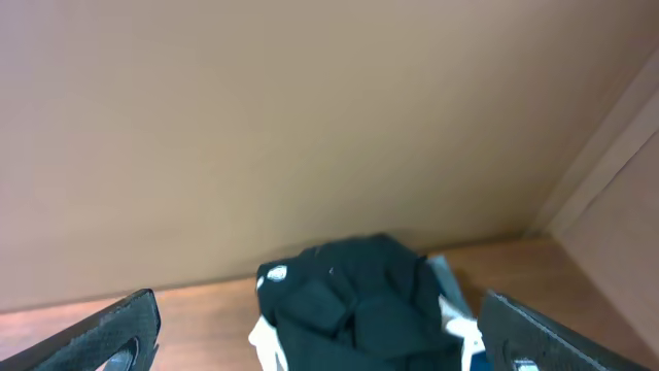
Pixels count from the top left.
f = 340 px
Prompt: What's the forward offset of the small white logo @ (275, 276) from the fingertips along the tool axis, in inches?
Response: 9.5 inches from the fingertips.

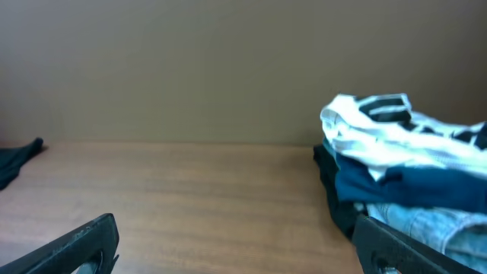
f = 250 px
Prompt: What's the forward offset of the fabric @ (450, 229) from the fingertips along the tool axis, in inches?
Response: 4.9 inches from the fingertips.

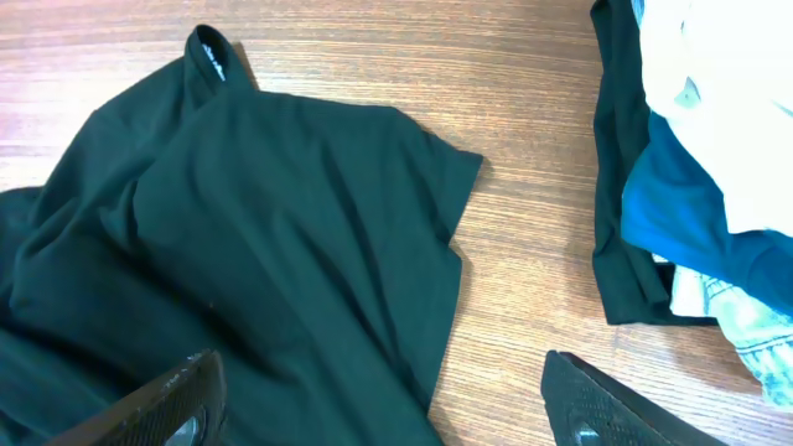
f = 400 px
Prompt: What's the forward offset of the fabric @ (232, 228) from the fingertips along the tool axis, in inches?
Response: 10.3 inches from the fingertips.

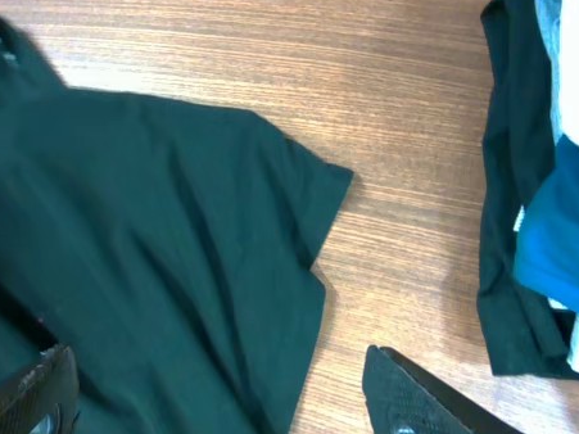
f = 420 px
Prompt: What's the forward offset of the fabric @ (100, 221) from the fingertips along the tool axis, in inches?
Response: 9.2 inches from the fingertips.

